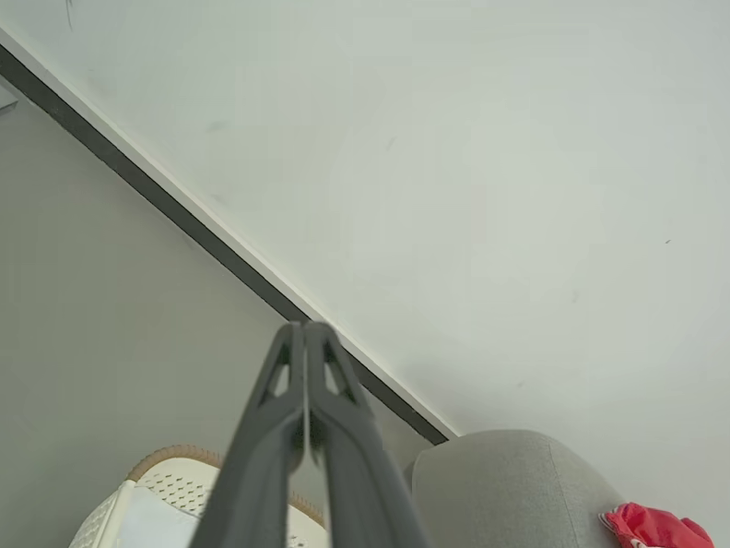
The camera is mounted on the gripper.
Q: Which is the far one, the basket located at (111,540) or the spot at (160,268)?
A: the spot at (160,268)
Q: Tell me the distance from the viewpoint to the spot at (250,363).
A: 748 mm
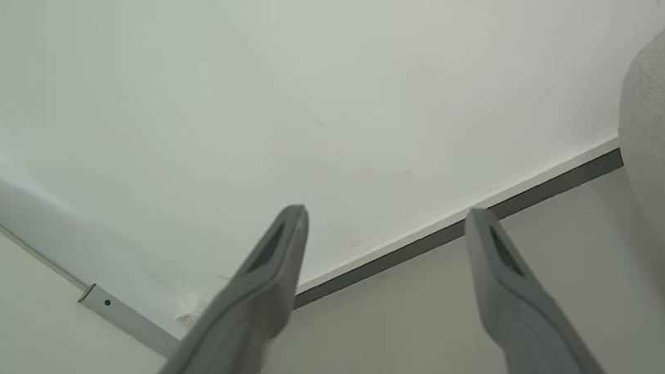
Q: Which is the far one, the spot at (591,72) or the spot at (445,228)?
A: the spot at (445,228)
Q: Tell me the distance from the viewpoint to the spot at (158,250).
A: 1014 mm
